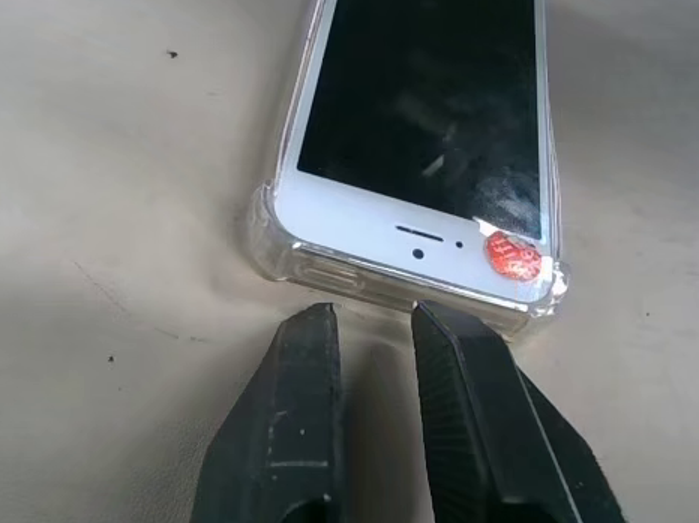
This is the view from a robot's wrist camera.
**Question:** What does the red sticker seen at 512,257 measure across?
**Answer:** About 1.1 cm.

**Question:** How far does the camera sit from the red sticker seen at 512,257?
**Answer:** About 10.8 cm.

